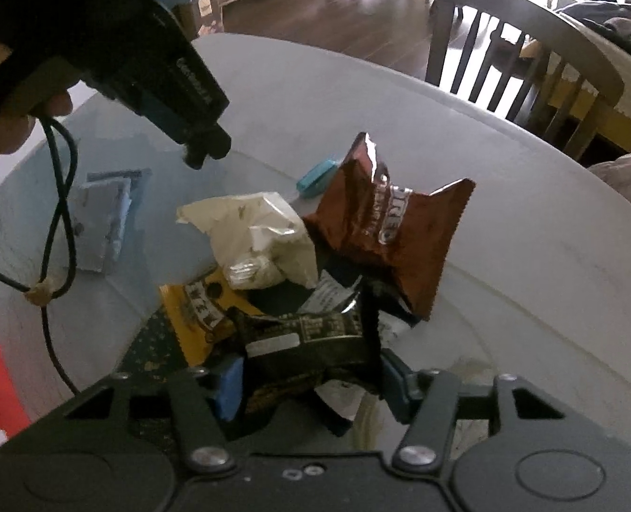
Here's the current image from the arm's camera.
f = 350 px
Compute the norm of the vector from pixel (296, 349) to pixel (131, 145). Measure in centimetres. 28.9 centimetres
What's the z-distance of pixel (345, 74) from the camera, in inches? 13.4 inches
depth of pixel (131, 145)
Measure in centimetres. 30.5 centimetres
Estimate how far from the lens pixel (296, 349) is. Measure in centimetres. 13.0 centimetres
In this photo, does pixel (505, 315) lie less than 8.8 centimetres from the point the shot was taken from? no
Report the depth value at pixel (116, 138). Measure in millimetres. 314 millimetres
